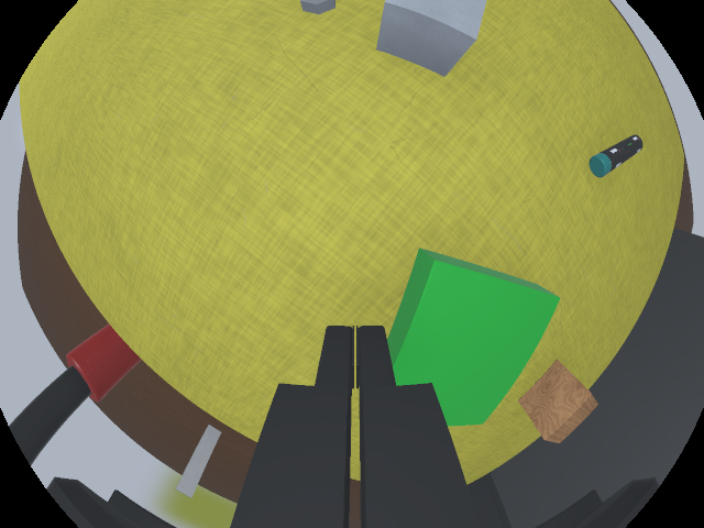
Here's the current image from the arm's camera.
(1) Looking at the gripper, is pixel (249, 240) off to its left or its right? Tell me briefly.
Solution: Left!
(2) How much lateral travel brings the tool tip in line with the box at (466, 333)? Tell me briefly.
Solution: 5.5cm to the right or so.
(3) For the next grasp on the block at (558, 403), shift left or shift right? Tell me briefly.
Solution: The answer is right.
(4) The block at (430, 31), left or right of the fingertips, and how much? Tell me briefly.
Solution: About 3.2cm to the right, I think.
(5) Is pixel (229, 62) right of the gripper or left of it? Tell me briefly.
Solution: My answer: left.
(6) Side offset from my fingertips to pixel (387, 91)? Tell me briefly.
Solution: 1.6cm to the right, roughly.
